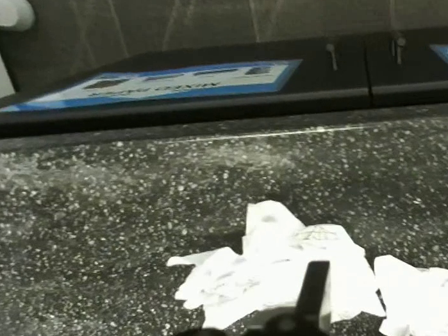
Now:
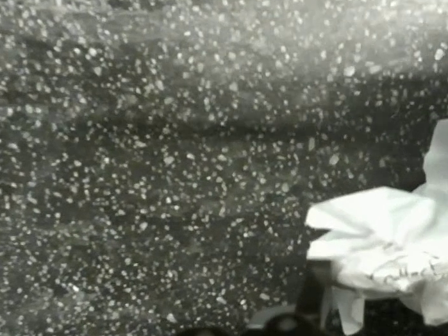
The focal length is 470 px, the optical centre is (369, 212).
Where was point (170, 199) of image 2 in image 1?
[97, 262]
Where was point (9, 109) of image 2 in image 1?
out of view
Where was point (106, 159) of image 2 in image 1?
[54, 246]
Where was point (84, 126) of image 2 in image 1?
[37, 231]
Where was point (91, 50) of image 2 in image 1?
[33, 192]
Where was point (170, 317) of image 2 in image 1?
[112, 323]
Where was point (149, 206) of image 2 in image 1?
[85, 267]
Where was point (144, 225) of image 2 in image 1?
[85, 277]
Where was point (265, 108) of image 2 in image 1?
[139, 210]
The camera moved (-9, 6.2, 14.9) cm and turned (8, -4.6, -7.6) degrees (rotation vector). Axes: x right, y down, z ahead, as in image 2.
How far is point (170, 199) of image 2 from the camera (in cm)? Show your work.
Same point in image 1: (97, 262)
Lens distortion: small
With the camera's turn undone = (97, 262) rotated by (-8, 4.6, 7.6) degrees = (132, 292)
Parallax in y = 292 - 199 = 93 px
Pixels from centre = 292 - 212 = 80 px
Depth = (focal length * move down - pixels from centre * move ahead) / parallax = (470 * 6.2 - 80 * 14.9) / 93 = (2914 - 1192) / 93 = 1722 / 93 = 18.5 cm
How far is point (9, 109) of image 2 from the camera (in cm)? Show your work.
Same point in image 1: out of view, so can't triangulate
Depth by eye ~ 18.1 cm
